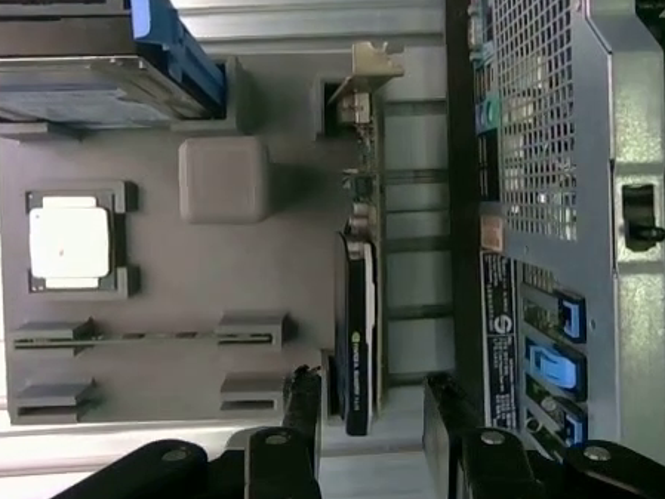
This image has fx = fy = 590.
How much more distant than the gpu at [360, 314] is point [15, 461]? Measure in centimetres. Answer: 9.0 centimeters
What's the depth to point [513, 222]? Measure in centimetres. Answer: 26.7 centimeters
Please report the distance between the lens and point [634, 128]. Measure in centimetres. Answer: 16.9 centimeters
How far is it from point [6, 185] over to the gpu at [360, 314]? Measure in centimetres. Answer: 21.8 centimeters
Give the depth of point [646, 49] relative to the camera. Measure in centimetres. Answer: 16.7 centimeters
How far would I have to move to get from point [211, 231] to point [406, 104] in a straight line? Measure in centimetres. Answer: 13.5 centimeters
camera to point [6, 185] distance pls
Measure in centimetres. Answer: 33.0 centimeters
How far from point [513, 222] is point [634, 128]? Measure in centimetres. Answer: 10.2 centimeters
